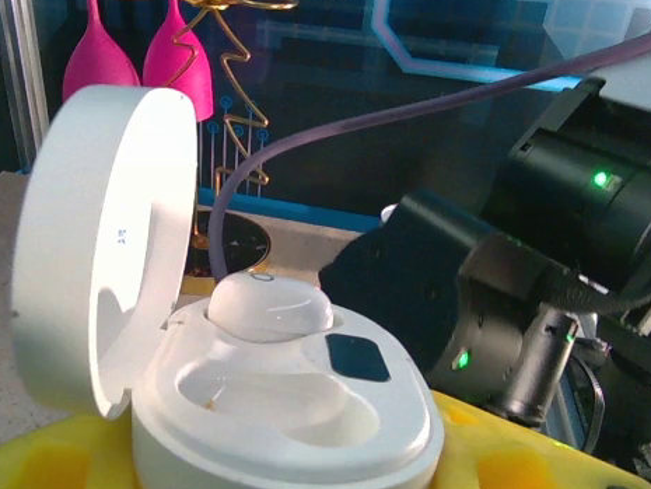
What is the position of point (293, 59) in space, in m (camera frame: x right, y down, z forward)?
(-0.042, -0.239, 0.694)

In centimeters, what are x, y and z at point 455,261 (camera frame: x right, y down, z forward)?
(4.0, 0.5, 17.3)

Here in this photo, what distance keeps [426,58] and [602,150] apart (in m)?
0.478

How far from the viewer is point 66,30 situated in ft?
2.357

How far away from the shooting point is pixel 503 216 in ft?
0.842

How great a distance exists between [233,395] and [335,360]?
1.6 centimetres

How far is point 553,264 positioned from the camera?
207mm

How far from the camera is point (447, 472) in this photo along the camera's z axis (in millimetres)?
64

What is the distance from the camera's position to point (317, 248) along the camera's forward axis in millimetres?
685

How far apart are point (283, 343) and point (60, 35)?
80.3cm

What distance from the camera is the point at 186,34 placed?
0.578 metres

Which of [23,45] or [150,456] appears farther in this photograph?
[23,45]

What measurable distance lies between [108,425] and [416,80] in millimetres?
673

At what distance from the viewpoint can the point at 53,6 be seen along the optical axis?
0.704 metres

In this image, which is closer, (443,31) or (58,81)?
(443,31)

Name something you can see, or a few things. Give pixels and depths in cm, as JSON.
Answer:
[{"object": "case", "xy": [284, 450], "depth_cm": 5.5}]

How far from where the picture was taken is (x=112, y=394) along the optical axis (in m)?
0.064

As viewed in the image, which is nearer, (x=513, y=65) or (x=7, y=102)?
(x=513, y=65)
